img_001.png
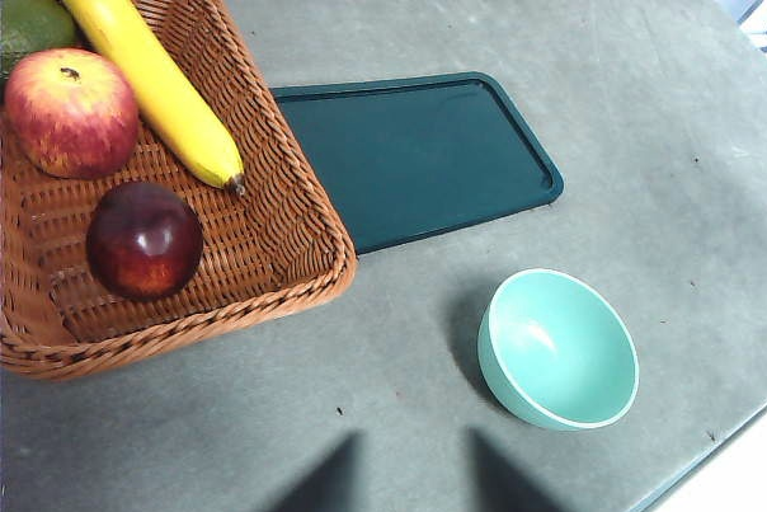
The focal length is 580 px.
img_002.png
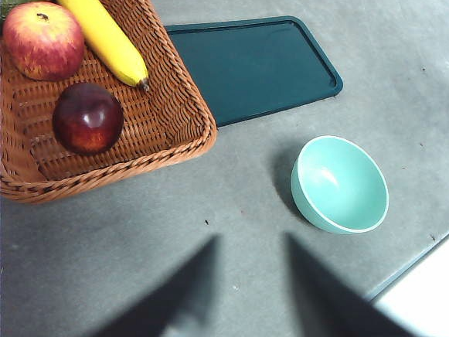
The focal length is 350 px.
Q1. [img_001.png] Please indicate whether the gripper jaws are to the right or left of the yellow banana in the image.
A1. right

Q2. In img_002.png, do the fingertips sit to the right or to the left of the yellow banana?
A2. right

